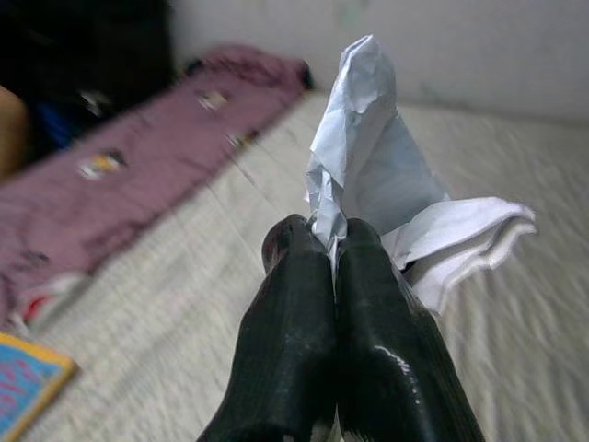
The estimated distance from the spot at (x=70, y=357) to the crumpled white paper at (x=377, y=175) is 52.8 centimeters.
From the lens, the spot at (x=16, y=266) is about 59.8 centimeters away.
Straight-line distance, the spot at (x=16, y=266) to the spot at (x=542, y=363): 78.6 centimeters.
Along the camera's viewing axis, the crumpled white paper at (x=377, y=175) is 13.2 centimeters out.
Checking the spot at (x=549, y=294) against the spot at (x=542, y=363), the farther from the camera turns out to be the spot at (x=549, y=294).
